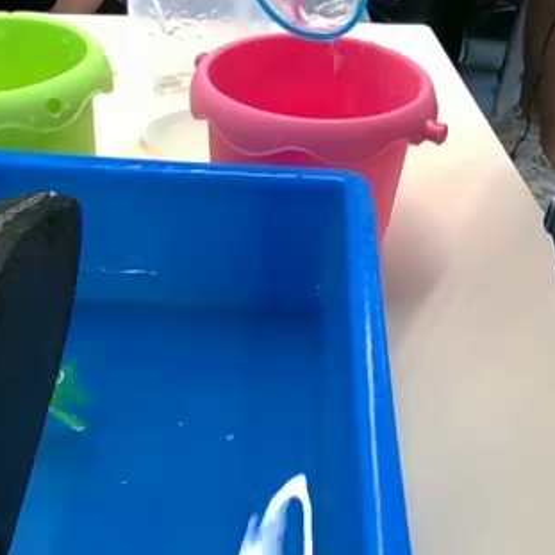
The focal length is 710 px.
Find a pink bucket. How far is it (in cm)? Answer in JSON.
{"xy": [282, 99], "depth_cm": 39.4}
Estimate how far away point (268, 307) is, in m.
0.331
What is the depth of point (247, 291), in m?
0.324
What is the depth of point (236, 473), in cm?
25.1
